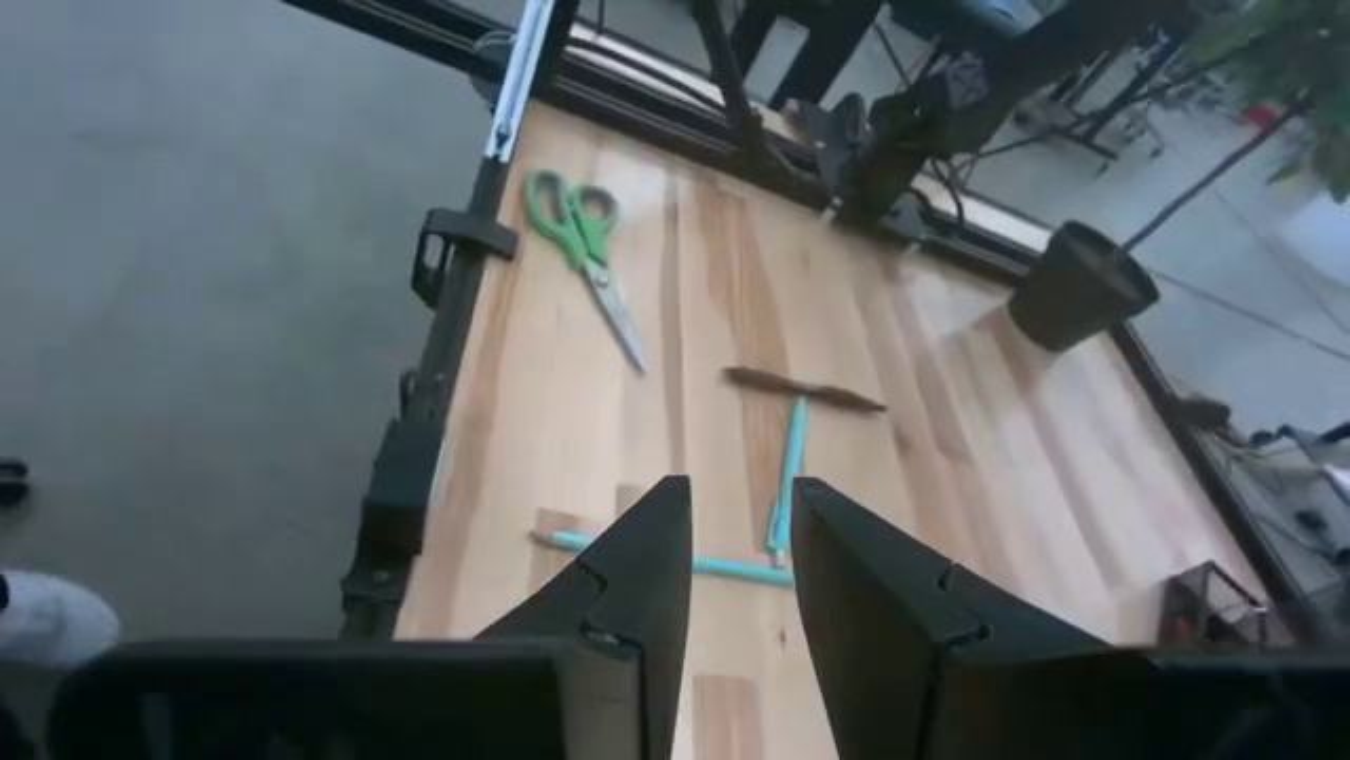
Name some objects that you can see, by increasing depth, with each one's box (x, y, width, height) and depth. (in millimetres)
- teal pen: [532, 530, 261, 57], 354 mm
- brown wooden stick: [724, 367, 162, 45], 491 mm
- green scissors: [525, 169, 120, 205], 516 mm
- black wire basket: [1158, 562, 135, 86], 527 mm
- black plant pot: [1008, 222, 150, 128], 685 mm

